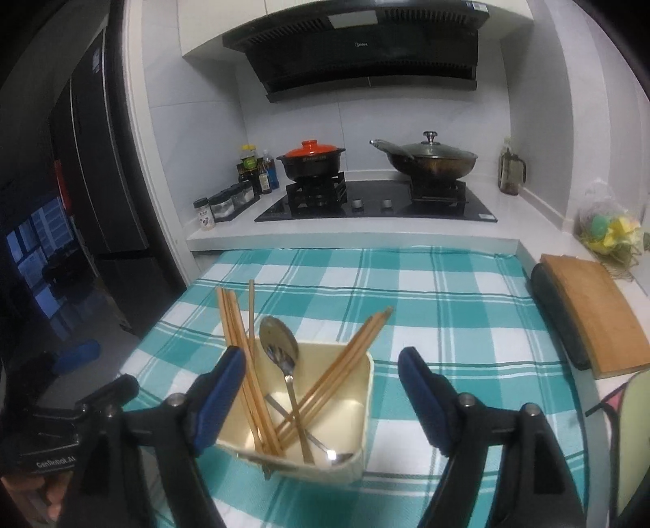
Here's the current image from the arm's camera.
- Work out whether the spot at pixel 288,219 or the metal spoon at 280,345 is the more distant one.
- The more distant is the spot at pixel 288,219.
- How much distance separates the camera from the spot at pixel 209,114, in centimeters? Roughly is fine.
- Looks like 79 centimetres.
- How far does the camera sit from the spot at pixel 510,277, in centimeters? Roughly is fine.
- Estimated at 46 centimetres.
